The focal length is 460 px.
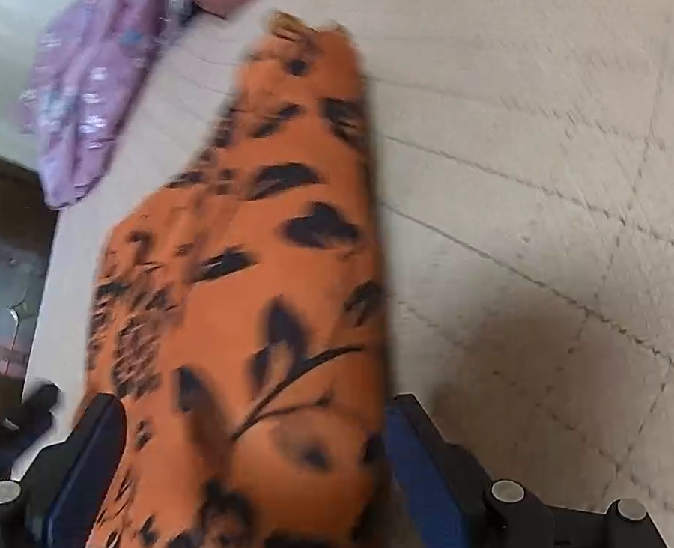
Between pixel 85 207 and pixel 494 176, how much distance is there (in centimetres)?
65.4

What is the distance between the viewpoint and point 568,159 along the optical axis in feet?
0.523

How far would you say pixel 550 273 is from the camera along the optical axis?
0.501ft

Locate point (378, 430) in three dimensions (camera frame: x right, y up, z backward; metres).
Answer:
(0.015, -0.053, -0.149)

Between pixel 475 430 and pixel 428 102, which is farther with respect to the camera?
pixel 428 102

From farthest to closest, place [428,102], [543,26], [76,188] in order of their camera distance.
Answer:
[76,188]
[428,102]
[543,26]

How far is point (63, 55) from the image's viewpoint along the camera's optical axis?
643mm

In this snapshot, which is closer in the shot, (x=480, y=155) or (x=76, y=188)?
(x=480, y=155)

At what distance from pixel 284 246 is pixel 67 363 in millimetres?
441

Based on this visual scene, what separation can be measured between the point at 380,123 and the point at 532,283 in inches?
5.09

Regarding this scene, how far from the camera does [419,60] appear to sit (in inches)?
9.28

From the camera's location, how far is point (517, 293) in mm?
159

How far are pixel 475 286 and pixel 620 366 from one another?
6.6 centimetres

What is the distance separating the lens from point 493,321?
0.163 meters

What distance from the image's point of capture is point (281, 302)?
159mm

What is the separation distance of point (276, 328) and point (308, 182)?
0.064 meters

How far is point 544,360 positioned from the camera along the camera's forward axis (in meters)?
0.144

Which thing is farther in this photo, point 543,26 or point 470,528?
point 543,26

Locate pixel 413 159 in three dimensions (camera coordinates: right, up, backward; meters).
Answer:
(0.038, 0.055, -0.217)

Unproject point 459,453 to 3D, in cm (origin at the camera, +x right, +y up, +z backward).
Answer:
(2.7, -3.8, -9.1)

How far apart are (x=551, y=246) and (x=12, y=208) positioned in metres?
1.261

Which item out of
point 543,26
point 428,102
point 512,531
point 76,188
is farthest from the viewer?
point 76,188

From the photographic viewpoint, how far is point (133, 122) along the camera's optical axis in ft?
1.964
